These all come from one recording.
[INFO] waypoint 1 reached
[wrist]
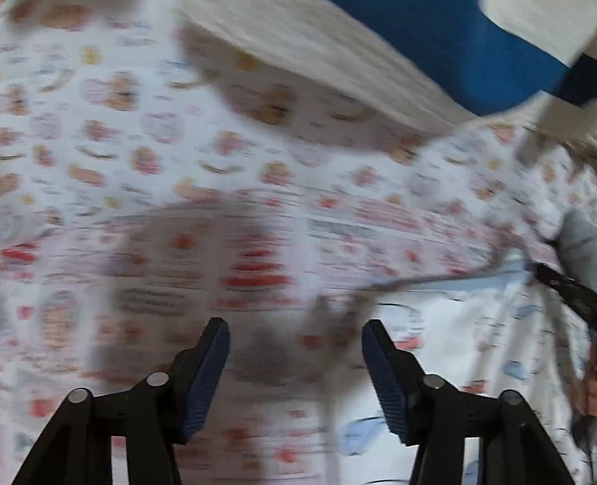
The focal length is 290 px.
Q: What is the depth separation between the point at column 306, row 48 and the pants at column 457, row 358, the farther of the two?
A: 54 mm farther.
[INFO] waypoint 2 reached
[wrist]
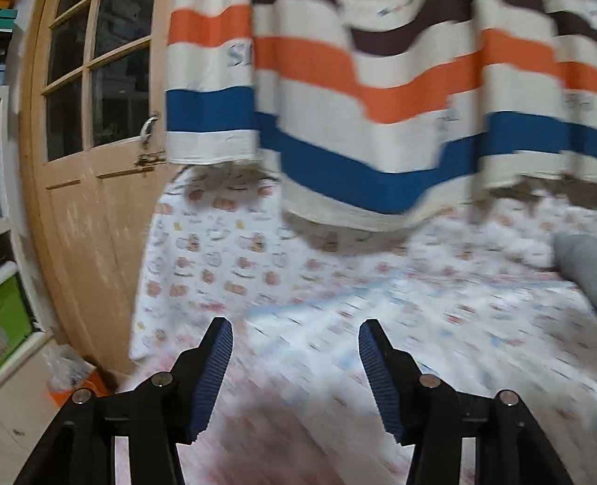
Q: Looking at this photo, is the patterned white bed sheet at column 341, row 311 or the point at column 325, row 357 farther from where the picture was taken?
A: The patterned white bed sheet at column 341, row 311 is farther.
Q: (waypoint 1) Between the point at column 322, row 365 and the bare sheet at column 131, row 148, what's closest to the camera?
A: Going with the point at column 322, row 365.
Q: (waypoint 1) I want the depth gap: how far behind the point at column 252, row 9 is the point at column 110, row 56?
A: 49 mm, approximately.
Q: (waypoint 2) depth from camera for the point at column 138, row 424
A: It's 53 mm away.
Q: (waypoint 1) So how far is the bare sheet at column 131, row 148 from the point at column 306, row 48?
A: Straight line: 186 mm.
